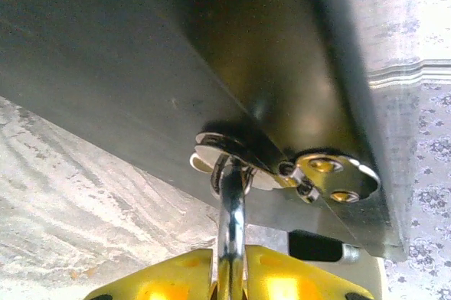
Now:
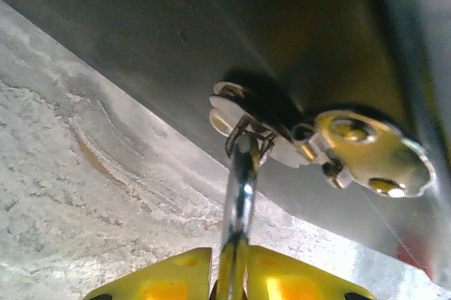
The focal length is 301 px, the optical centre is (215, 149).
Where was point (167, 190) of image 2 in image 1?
[23, 240]
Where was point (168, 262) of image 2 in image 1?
on the gripper
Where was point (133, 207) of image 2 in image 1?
out of view
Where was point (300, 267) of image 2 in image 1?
on the gripper
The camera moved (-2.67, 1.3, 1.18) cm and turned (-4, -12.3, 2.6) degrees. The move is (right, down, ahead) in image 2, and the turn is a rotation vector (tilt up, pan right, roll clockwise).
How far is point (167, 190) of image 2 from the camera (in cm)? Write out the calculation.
Same point in image 1: (23, 240)
Lens distortion: small
Without the rotation = (23, 240) rotated by (4, 12.3, -2.6) degrees = (110, 216)
Shift in x = 110 - 167 = -57 px
Pixels from centre = 110 - 215 = -105 px
Depth = (focal length * move right - pixels from centre * move ahead) / shift = (301 * (-2.67) - (-105) * 1.18) / (-57) = (-803.67 - (-123.9)) / (-57) = -679.77 / (-57) = 11.9 cm
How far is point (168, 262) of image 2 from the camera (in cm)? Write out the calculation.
Same point in image 1: it moves with the camera, so can't triangulate
Depth ~ 7.8 cm
